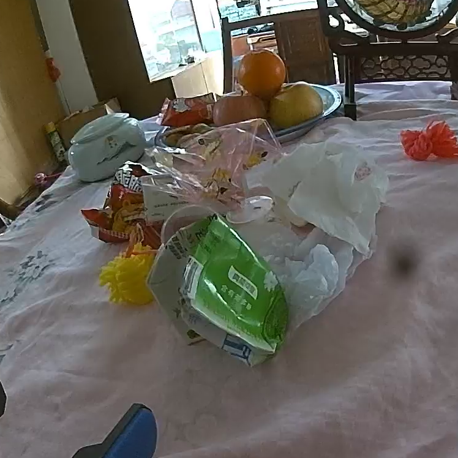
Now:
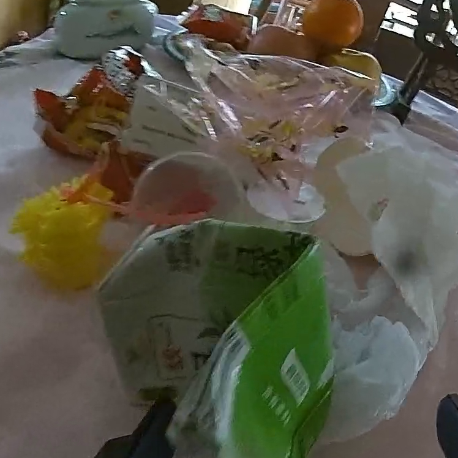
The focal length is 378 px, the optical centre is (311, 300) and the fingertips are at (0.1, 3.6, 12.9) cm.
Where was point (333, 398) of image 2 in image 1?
[287, 298]
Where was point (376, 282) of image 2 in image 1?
[312, 232]
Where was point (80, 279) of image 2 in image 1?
[147, 296]
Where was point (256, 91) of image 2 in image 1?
[203, 159]
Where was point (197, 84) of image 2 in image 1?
[170, 170]
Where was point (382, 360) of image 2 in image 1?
[311, 267]
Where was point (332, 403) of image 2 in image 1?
[287, 301]
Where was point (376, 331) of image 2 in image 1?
[309, 256]
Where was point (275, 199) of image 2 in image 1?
[241, 213]
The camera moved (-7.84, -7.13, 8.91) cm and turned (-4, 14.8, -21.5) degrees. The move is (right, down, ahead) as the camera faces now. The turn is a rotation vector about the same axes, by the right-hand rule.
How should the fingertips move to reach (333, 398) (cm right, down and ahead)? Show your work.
Same point in image 1: (287, 298)
Lens distortion: small
Corrected for the turn = (287, 298) rotated by (4, -14.8, 21.5) degrees = (195, 243)
Disparity in y = 243 − 398 = -155 px
Pixels from centre = 243 − 300 = -57 px
Depth = (focal length × move down − pixels from centre × move ahead) ÷ disparity = (378 × (-7.13) − (-57) × 8.91) ÷ (-155) = (-2695.14 − (-507.87)) ÷ (-155) = -2187.27 ÷ (-155) = 14.1 cm
Right of the camera = (x − centre x) × depth ÷ focal length = (333 − 311) × 14.1 ÷ 378 = 0.8 cm
Down from the camera = (y − centre y) × depth ÷ focal length = (398 − 300) × 14.1 ÷ 378 = 3.7 cm
From the fingertips = (right, down, depth) − fingertips = (0.8, 3.7, 14.1) − (0.1, 3.6, 12.9) = (0.7, 0.1, 1.2) cm
Between the fingers? maybe
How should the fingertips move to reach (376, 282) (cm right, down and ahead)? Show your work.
Same point in image 1: (312, 232)
Lens distortion: small
Corrected for the turn = (312, 232) rotated by (4, -14.8, 21.5) degrees = (245, 190)
Disparity in x = 245 − 376 = -131 px
Pixels from centre = 245 − 311 = -66 px
Depth = (focal length × move right − pixels from centre × move ahead) ÷ disparity = (378 × (-7.84) − (-66) × 8.91) ÷ (-131) = (-2963.52 − (-588.06)) ÷ (-131) = -2375.46 ÷ (-131) = 18.1 cm
Right of the camera = (x − centre x) × depth ÷ focal length = (376 − 311) × 18.1 ÷ 378 = 3.1 cm
Down from the camera = (y − centre y) × depth ÷ focal length = (282 − 300) × 18.1 ÷ 378 = -0.9 cm
From the fingertips = (right, down, depth) − fingertips = (3.1, -0.9, 18.1) − (0.1, 3.6, 12.9) = (3.0, -4.5, 5.2) cm
Between the fingers? no
